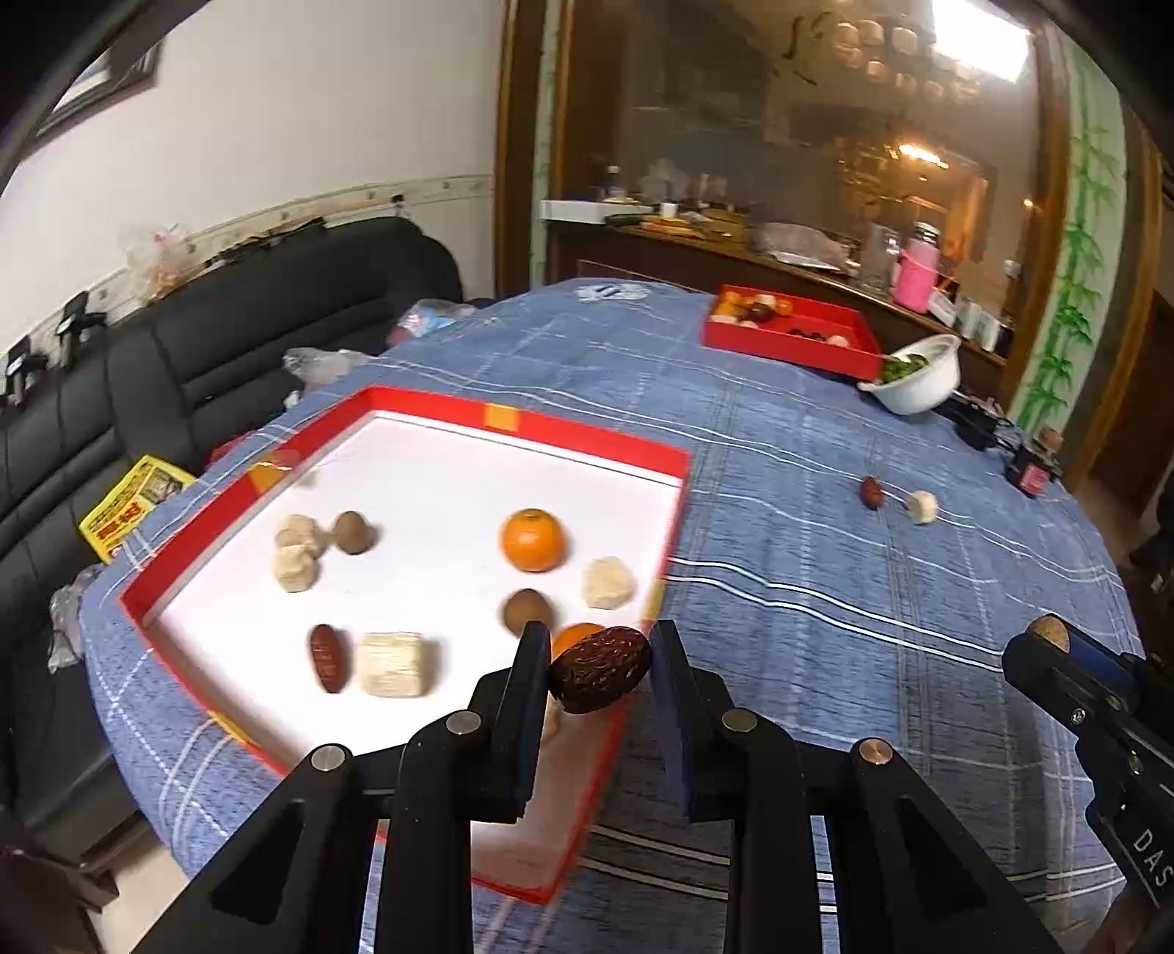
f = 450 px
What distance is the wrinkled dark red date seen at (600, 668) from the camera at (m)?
That's 0.110m.

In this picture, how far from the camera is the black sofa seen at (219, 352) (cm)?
The black sofa seen at (219, 352) sits about 74.6cm away.

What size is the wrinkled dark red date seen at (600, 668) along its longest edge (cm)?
close to 2.8cm

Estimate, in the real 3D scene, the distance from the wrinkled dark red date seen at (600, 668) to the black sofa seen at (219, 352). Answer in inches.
Straight line: 46.0in.

